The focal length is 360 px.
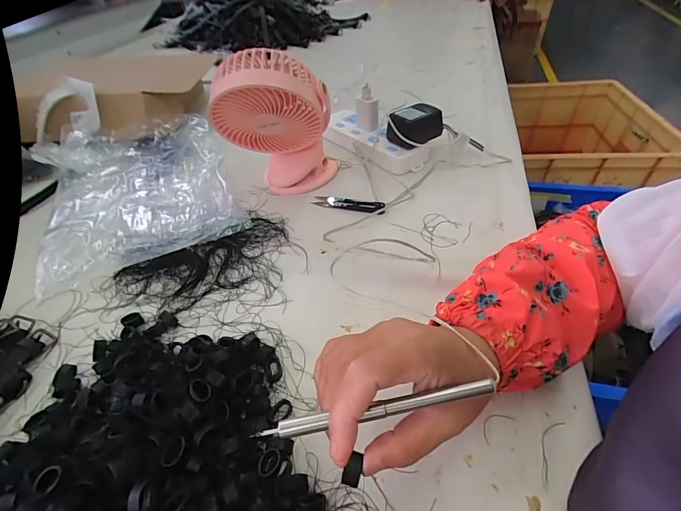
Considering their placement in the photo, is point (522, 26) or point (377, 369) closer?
point (377, 369)

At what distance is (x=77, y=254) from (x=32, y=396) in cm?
15.5

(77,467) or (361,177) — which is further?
(361,177)

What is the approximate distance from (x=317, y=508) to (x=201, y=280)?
25.8 centimetres

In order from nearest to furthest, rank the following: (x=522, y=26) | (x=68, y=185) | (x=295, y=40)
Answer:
(x=68, y=185) < (x=295, y=40) < (x=522, y=26)

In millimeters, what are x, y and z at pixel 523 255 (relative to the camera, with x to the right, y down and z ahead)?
(150, 0, 293)

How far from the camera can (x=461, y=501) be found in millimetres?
250

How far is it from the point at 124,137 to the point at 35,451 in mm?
497

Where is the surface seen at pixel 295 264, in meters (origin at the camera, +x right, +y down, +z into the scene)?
(-0.050, 0.010, 0.400)

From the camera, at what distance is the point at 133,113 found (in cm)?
59.4

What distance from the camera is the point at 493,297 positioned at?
0.869ft

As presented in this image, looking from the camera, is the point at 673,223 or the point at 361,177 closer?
the point at 673,223

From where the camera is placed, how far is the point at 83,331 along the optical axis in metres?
0.366

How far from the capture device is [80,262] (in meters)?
0.405

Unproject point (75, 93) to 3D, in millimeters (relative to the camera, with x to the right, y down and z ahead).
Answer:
(-435, -267, 587)

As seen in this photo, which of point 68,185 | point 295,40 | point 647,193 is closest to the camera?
point 647,193

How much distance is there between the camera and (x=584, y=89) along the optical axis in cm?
141.2

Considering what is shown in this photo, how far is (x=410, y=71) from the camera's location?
0.867 meters

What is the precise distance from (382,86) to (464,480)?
77.1 centimetres

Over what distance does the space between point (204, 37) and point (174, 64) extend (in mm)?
235

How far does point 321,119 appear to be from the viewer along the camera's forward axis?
44.0 cm

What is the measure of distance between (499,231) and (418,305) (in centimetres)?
15.2

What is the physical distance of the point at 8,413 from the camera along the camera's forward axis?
31.1cm
